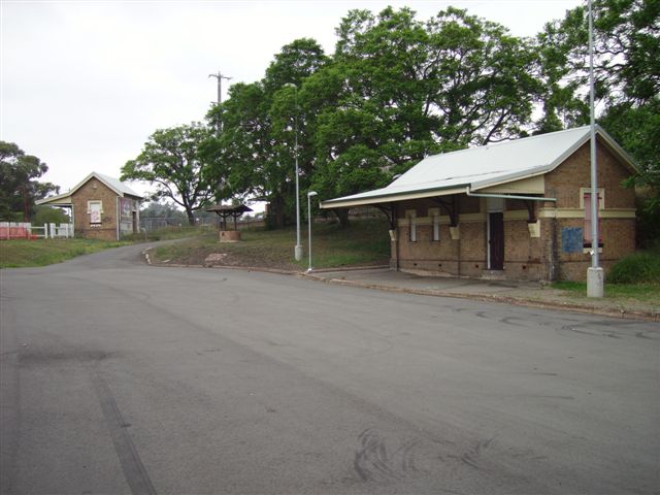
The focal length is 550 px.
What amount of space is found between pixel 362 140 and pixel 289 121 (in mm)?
7117

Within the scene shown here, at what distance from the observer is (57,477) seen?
4137mm

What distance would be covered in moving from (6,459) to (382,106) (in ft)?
91.4

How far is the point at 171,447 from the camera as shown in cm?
472

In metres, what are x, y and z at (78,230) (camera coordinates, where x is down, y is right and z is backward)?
(-1.63, -24.08, -52.28)

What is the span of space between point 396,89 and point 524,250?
1339cm

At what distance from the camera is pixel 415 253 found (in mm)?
25453

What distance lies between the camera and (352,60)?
109 ft

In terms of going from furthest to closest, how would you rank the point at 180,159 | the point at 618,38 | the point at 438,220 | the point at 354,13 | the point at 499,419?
the point at 180,159 > the point at 354,13 > the point at 438,220 > the point at 618,38 > the point at 499,419

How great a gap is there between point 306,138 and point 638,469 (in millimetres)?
33148

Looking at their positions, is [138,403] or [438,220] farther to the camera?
[438,220]

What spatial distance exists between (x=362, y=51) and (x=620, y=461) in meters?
30.4

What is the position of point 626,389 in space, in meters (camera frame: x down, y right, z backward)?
(1.68, 3.50, -6.44)

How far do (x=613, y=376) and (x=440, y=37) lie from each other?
2560 centimetres

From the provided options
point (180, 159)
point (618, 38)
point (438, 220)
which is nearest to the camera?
point (618, 38)

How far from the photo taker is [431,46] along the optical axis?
29578 mm

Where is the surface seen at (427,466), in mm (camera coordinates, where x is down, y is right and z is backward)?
(1724, 767, -4289)

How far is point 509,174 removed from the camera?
1814 centimetres

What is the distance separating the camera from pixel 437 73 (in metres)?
29.8

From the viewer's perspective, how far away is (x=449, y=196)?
2295cm

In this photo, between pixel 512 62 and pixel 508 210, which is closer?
pixel 508 210

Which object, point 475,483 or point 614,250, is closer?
point 475,483

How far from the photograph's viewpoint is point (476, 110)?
100ft
